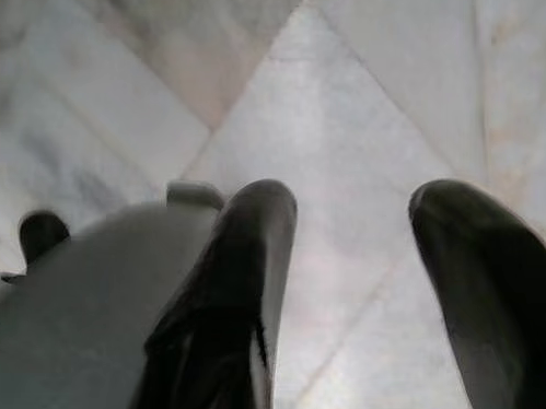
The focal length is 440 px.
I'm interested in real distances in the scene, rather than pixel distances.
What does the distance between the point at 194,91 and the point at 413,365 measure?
50.8cm

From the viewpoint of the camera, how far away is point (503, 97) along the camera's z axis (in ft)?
2.031

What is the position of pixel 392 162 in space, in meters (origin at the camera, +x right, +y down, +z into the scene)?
(0.169, -0.061, 0.626)

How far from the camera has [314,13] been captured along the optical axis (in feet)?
2.030

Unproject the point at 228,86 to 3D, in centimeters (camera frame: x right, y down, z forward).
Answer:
(-6.3, -16.7, 62.7)

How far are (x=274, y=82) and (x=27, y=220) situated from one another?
40.0 cm

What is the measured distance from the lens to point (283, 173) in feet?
2.068

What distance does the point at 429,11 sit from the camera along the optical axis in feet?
2.017

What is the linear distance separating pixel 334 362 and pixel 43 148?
0.523 metres

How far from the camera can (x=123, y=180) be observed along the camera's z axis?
0.637 meters

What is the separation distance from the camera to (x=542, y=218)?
2.055 feet

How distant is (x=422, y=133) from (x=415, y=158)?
0.036 meters

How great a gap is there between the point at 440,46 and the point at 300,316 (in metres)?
0.433

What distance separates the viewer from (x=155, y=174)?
2.083ft

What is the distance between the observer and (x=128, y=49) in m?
0.629

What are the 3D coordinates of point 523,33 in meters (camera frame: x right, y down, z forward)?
(0.352, -0.241, 0.614)

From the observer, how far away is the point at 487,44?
0.616 meters

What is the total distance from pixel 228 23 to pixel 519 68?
41.5 cm
